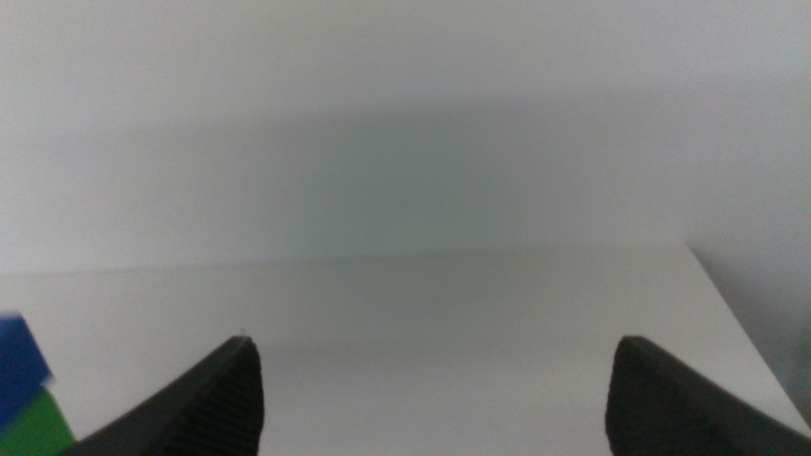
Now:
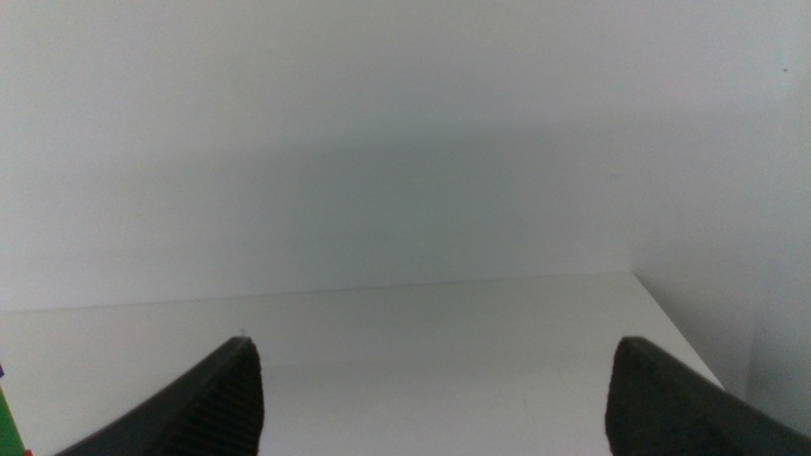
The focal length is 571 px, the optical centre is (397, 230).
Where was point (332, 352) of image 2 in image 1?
[344, 331]
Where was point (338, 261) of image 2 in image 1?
[349, 230]
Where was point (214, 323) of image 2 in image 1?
[223, 294]
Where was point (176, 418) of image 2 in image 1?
on the gripper
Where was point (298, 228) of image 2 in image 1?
[306, 196]
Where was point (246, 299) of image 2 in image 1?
[255, 266]
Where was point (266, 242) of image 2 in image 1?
[274, 210]
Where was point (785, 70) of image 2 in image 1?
out of view
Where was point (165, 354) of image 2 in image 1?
[175, 328]
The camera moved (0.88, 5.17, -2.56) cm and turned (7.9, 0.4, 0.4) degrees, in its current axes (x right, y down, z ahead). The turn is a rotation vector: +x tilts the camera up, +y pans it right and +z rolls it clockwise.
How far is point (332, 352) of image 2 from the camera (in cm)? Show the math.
Match in image 1: (344, 331)
Lens distortion: small
With the camera's turn undone = (344, 331) rotated by (-7.9, -0.4, -0.4) degrees = (339, 415)
Disparity in y = 415 - 352 = 63 px
Pixels from centre = 415 - 230 = 185 px
Depth = (focal length * move down - pixels from centre * move ahead) / disparity = (571 * 5.17 - 185 * (-2.56)) / 63 = (2952.07 - (-473.6)) / 63 = 3425.67 / 63 = 54.4 cm
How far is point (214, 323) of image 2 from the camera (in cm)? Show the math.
Match in image 1: (223, 294)
Lens distortion: small
With the camera's turn undone = (223, 294) rotated by (-7.9, -0.4, -0.4) degrees = (215, 377)
Disparity in y = 377 - 323 = 54 px
Pixels from centre = 377 - 230 = 147 px
Depth = (focal length * move down - pixels from centre * move ahead) / disparity = (571 * 5.17 - 147 * (-2.56)) / 54 = (2952.07 - (-376.32)) / 54 = 3328.39 / 54 = 61.6 cm
